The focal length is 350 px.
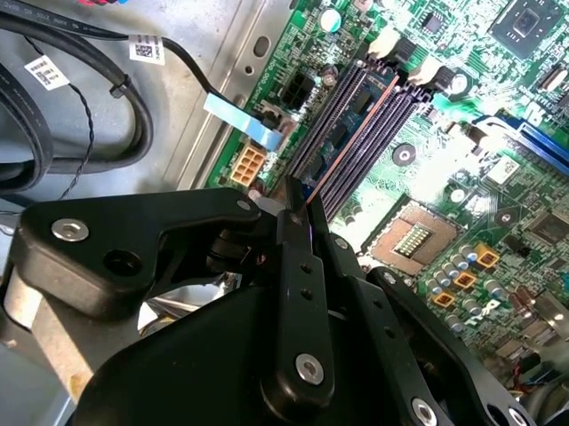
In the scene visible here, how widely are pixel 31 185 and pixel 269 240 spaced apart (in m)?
0.13

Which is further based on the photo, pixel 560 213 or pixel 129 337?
pixel 560 213

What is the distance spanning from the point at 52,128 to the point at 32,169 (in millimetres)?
26

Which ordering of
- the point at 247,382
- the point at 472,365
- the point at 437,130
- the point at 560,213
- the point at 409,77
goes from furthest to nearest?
the point at 560,213
the point at 437,130
the point at 409,77
the point at 472,365
the point at 247,382

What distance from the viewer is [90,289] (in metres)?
0.06

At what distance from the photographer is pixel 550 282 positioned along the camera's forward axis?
8.75 inches

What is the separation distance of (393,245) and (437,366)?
0.11m

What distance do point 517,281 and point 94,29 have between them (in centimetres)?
26.6

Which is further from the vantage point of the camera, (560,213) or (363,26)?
(560,213)

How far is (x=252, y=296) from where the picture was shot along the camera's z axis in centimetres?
8.4

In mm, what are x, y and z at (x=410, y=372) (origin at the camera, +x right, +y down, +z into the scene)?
(26, 34, 73)

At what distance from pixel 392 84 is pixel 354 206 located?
0.07 meters

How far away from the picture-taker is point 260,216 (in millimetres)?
112

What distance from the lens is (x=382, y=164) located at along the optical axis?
17.8 centimetres

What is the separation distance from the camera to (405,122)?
161mm

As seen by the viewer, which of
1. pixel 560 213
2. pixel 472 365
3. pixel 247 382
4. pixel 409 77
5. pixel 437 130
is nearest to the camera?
pixel 247 382

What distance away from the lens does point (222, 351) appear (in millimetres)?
67

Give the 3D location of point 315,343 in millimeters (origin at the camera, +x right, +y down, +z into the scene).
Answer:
(6, 26, 70)

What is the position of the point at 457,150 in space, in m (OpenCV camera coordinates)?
(0.087, -0.031, 0.175)

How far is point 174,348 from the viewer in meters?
0.06

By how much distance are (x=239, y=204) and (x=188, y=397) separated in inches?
2.47

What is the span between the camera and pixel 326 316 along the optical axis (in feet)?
0.26

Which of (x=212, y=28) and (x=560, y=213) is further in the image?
(x=560, y=213)
